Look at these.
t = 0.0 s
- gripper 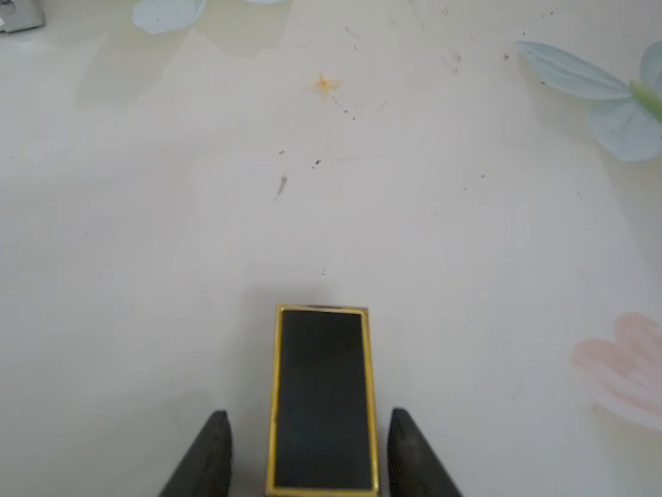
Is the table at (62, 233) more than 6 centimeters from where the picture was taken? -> yes
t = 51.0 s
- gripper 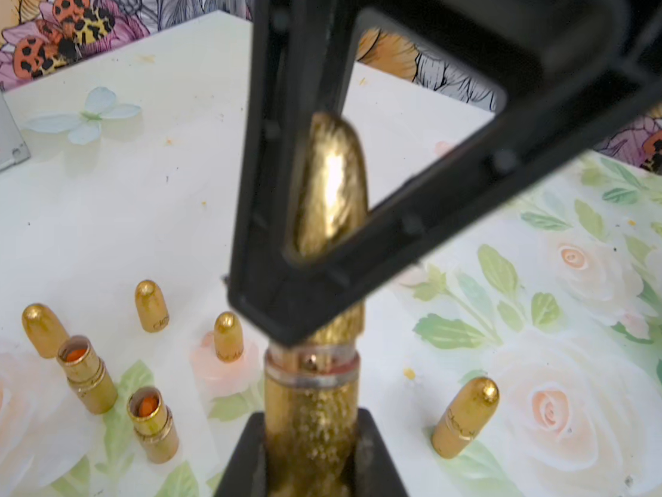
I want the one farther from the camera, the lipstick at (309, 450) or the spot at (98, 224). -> the spot at (98, 224)
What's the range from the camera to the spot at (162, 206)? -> roughly 37.3 centimeters
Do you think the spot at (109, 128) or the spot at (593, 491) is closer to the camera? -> the spot at (593, 491)
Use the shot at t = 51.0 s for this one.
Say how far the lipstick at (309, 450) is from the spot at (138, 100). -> roughly 50.5 centimeters
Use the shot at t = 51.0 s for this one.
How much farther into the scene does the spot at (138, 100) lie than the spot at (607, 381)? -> roughly 16.1 centimeters
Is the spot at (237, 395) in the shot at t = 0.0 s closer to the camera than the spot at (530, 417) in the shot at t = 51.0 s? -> yes
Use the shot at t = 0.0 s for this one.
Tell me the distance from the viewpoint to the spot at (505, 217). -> roughly 15.4 centimeters
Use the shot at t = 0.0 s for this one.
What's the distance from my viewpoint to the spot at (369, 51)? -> roughly 19.7 centimeters
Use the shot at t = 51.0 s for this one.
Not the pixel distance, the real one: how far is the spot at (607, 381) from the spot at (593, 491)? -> roughly 8.1 centimeters
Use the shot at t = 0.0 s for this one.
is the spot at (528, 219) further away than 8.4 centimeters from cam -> yes
